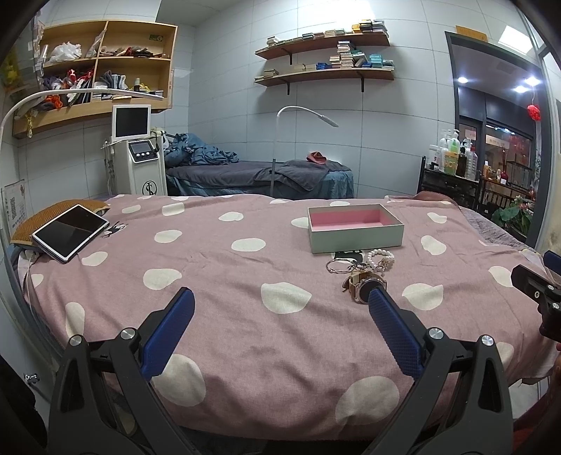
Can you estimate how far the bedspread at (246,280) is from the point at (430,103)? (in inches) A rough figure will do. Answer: approximately 66 in
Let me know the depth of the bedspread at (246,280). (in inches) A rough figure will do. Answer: approximately 12 in
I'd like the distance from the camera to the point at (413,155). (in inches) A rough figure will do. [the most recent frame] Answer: approximately 51 in
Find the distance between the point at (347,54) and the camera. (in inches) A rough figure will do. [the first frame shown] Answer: approximately 45 in
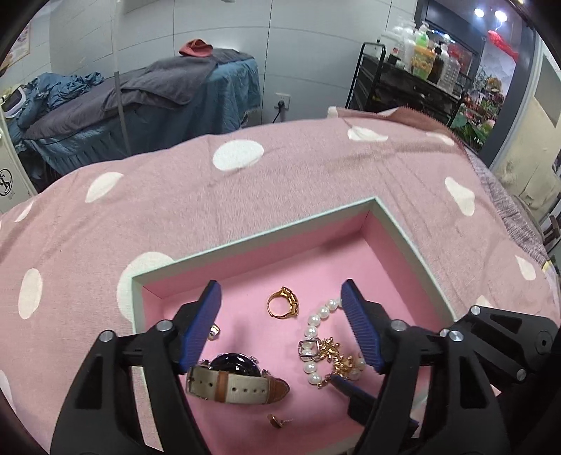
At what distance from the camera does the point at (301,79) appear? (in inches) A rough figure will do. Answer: approximately 39 in
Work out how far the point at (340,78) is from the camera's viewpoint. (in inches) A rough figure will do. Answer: approximately 37 in
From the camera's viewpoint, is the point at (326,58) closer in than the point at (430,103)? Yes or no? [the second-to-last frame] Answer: no
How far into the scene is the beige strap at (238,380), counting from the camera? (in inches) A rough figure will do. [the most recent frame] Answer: approximately 3 in
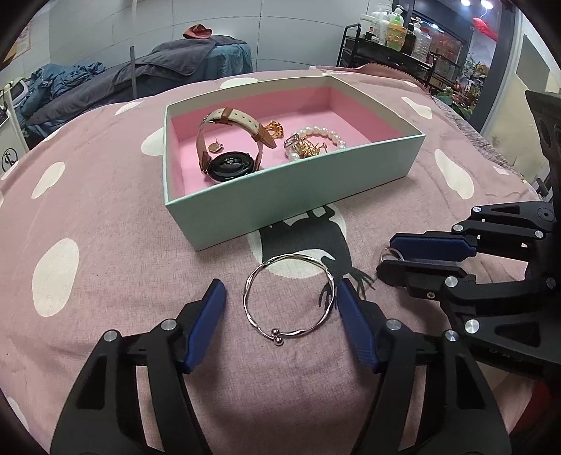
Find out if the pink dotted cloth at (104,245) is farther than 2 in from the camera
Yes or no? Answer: yes
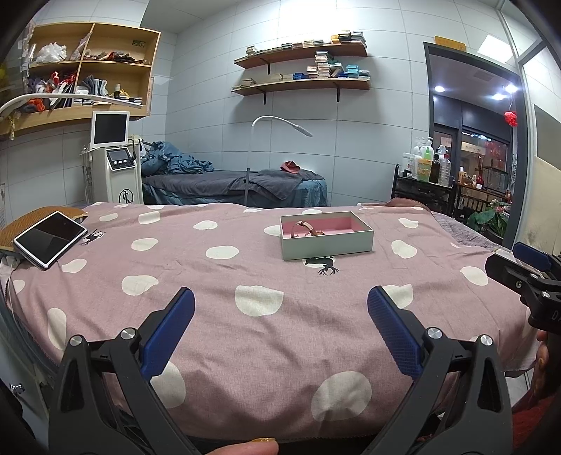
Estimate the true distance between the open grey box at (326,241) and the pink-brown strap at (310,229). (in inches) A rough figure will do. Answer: approximately 2 in
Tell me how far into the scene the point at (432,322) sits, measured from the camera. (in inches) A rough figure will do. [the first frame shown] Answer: approximately 8 in
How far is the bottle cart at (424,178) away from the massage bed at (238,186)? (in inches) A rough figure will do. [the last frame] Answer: approximately 41 in
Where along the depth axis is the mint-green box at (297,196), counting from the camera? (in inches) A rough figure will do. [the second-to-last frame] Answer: approximately 5 in
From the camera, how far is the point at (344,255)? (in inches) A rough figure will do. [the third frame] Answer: approximately 5 in
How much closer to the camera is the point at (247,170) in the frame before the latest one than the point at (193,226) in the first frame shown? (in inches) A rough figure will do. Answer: 14 in
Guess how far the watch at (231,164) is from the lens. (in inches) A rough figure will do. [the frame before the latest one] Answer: approximately 7 in
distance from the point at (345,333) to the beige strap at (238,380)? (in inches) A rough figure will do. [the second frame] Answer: approximately 4 in
